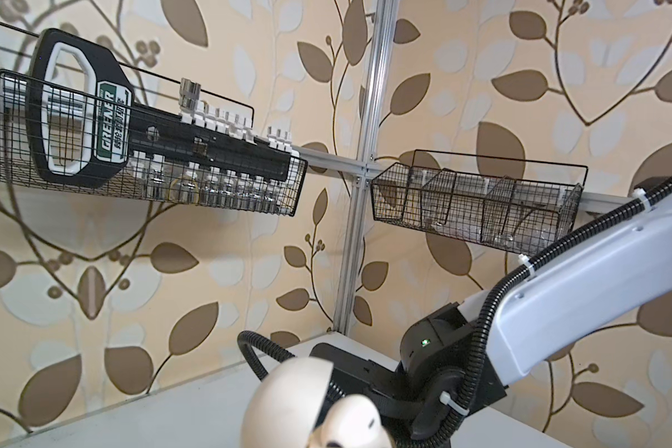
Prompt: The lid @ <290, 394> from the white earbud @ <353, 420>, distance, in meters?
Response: 0.016 meters.

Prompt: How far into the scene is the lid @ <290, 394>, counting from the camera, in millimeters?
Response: 84 millimeters.

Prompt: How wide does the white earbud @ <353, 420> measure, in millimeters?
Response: 14 millimeters.

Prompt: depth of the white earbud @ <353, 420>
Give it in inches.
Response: 3.4 inches.

